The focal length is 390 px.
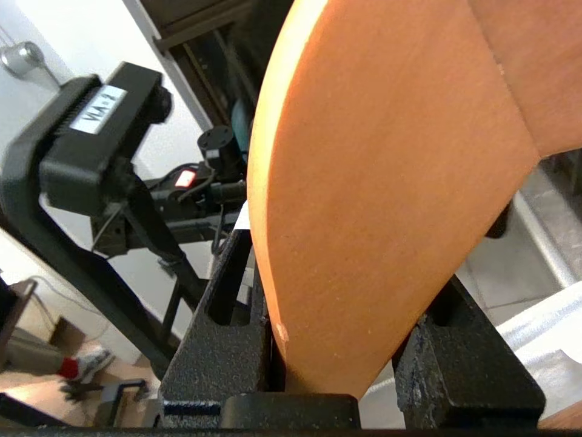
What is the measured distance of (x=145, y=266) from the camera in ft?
4.976

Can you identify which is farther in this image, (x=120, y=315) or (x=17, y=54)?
(x=17, y=54)

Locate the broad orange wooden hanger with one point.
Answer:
(388, 170)

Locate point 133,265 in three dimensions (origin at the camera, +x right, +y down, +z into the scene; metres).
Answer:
(-0.580, 0.173, 1.439)

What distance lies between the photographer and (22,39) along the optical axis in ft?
4.310

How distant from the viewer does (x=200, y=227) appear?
0.676 metres

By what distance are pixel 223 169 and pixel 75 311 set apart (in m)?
1.220

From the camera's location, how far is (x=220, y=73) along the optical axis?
61.49 inches

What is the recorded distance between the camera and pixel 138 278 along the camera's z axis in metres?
1.462

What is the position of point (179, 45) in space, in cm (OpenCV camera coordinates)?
(-42.3, -65.5, 148.2)

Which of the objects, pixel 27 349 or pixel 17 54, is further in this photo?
pixel 27 349

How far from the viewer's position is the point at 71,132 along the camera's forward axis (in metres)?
0.174

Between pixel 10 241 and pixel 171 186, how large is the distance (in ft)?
3.144

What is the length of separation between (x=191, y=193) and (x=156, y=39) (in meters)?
1.095

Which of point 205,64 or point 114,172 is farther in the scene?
point 205,64

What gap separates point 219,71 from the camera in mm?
1558

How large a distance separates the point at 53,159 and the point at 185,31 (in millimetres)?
1445

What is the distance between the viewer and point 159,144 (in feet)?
5.529
